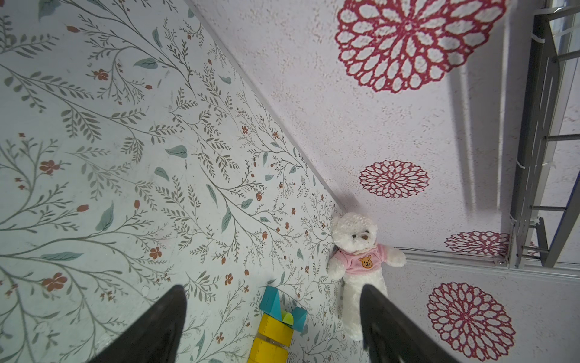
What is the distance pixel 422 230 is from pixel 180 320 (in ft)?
2.789

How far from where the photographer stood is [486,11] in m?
0.263

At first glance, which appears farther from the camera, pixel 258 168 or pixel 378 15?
pixel 258 168

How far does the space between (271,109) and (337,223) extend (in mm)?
362

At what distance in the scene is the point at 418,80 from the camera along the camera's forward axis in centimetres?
35.4

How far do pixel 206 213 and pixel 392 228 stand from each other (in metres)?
0.720

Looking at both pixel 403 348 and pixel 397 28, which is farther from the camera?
pixel 397 28

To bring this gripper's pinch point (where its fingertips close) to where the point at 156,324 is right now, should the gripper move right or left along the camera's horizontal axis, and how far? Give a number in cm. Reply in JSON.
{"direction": "left", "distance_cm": 4.1}

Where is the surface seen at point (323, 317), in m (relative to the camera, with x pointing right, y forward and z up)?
(0.124, 0.534, -0.339)

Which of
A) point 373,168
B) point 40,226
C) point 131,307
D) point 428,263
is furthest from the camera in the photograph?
point 428,263

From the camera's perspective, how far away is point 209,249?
326 mm

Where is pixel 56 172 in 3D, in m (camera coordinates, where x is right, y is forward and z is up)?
(-0.229, 0.211, 0.007)

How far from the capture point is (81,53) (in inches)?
9.22

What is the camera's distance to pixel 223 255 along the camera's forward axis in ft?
1.122

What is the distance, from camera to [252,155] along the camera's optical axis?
418mm

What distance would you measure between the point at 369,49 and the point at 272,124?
0.230m

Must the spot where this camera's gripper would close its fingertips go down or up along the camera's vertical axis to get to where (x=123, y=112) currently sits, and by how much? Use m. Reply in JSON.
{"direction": "up", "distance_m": 0.131}

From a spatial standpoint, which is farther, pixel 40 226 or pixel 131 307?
pixel 131 307

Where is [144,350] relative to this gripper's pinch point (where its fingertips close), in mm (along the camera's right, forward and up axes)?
(-41, -32, 1)

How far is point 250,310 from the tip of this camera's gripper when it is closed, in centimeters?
32.5

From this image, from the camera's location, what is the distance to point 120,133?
257 mm

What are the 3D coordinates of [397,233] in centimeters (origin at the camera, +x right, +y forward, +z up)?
(47.0, 78.4, -19.4)

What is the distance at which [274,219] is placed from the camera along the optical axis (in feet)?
1.446

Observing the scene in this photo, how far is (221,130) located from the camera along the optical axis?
371 millimetres

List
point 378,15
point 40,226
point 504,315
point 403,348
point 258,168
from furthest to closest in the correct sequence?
point 504,315 > point 258,168 > point 378,15 > point 40,226 > point 403,348

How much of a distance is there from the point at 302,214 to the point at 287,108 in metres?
0.252

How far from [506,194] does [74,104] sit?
0.822 metres
